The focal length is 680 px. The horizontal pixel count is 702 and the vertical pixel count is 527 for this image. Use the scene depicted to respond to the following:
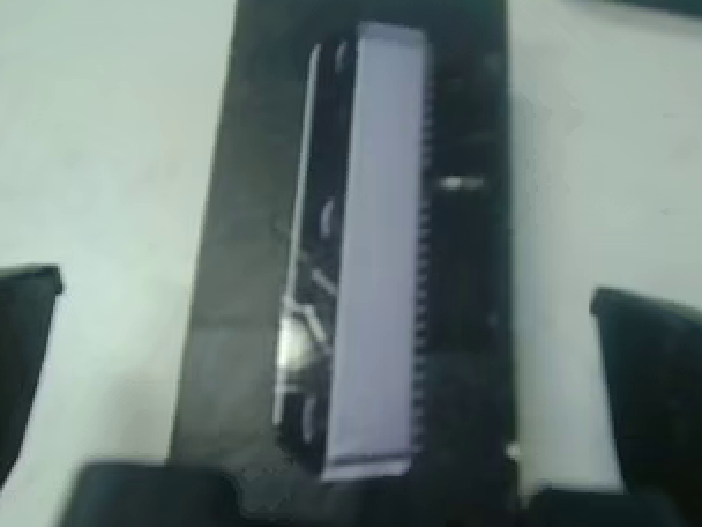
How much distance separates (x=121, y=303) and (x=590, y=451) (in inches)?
4.02

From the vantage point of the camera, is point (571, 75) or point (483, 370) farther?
point (571, 75)

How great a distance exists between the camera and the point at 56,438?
135 millimetres

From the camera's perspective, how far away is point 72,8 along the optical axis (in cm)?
18.8

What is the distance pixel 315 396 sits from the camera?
0.356 feet

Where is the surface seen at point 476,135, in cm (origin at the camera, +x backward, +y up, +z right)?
(-13.2, 2.4, 2.3)

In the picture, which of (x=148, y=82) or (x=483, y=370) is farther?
(x=148, y=82)

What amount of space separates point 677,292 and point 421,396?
69 millimetres

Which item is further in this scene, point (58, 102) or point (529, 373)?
point (58, 102)

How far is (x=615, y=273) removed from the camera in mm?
147

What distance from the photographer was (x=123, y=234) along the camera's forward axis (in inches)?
6.14

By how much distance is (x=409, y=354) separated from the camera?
111 millimetres

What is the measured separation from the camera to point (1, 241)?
15.6 cm

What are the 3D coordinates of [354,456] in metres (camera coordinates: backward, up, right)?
(-0.104, -0.030, 0.001)

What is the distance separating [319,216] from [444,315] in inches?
1.15

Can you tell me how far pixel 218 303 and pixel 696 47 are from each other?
13.3 centimetres

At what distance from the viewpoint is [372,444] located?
0.342ft
